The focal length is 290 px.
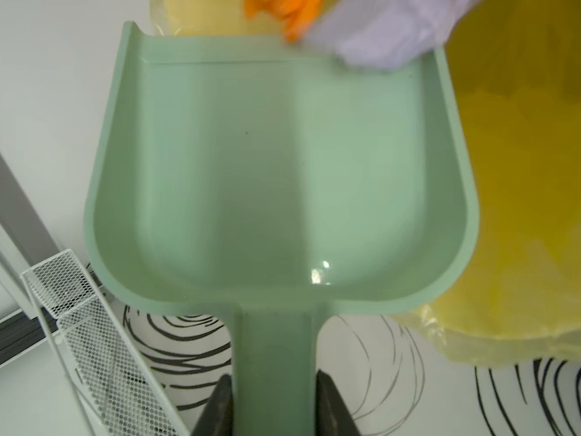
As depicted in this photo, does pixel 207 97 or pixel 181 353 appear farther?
pixel 181 353

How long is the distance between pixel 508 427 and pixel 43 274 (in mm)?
503

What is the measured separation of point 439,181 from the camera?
117 millimetres

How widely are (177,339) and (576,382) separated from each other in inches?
17.72

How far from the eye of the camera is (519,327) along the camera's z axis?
9.6 cm

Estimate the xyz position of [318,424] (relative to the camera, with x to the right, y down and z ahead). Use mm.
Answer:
(7, 52, 79)

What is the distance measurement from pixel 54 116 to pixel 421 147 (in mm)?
383

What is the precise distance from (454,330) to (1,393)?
1.456ft

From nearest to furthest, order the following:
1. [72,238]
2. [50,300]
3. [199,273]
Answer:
[199,273] < [50,300] < [72,238]

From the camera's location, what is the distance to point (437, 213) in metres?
0.116

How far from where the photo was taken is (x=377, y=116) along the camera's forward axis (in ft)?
0.447

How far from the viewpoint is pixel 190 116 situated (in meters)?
0.138

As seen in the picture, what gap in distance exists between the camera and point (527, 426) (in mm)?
296

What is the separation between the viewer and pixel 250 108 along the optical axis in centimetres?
13.9

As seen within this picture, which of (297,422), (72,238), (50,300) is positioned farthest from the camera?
(72,238)

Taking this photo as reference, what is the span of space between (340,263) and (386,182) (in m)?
0.039

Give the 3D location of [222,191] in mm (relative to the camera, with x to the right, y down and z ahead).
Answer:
(-31, -11, 132)

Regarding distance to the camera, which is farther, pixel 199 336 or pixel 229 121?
pixel 199 336

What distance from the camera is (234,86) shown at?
0.462 ft

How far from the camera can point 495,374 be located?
332 mm

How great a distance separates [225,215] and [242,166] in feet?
0.074

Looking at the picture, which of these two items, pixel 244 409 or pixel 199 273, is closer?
pixel 244 409

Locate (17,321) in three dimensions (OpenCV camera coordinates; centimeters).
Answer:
(-32.8, 11.5, 33.3)
